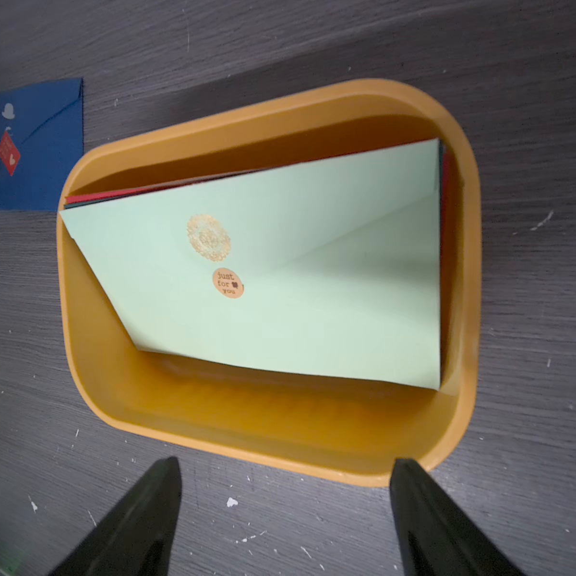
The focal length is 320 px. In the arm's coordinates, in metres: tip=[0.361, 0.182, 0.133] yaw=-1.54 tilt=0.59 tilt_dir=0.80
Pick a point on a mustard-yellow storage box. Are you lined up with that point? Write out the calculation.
Mustard-yellow storage box: pixel (271, 413)
Going straight down, the gripper lands at: (366, 383)
Error right in the image ≈ -0.055 m
Error up in the image ≈ -0.024 m
Image right, in the arm's axes = (cos(yaw), sin(yaw)) = (cos(-1.54), sin(-1.54)) = (0.031, -1.000)
Image up, in the arm's axes = (-sin(yaw), cos(yaw)) = (1.000, 0.031)
Move = error right × image right + error up × image up = -0.055 × (0.031, -1.000) + (-0.024) × (1.000, 0.031) = (-0.026, 0.054) m
Goal = tip + move = (0.361, 0.182) + (-0.026, 0.054) = (0.335, 0.236) m
Distance to move = √((-0.026)² + 0.054²) = 0.060 m
Lined up (within 0.02 m)? 0.060 ≥ 0.02, so no
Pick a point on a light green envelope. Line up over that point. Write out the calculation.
Light green envelope: pixel (295, 309)
Going straight down, the gripper lands at: (366, 383)
Error right in the image ≈ -0.034 m
Error up in the image ≈ 0.037 m
Image right, in the arm's axes = (cos(yaw), sin(yaw)) = (cos(-1.54), sin(-1.54)) = (0.031, -1.000)
Image up, in the arm's axes = (-sin(yaw), cos(yaw)) = (1.000, 0.031)
Move = error right × image right + error up × image up = -0.034 × (0.031, -1.000) + 0.037 × (1.000, 0.031) = (0.036, 0.035) m
Goal = tip + move = (0.361, 0.182) + (0.036, 0.035) = (0.397, 0.217) m
Distance to move = √(0.036² + 0.035²) = 0.050 m
Lined up before the move (within 0.02 m)? 0.050 ≥ 0.02, so no
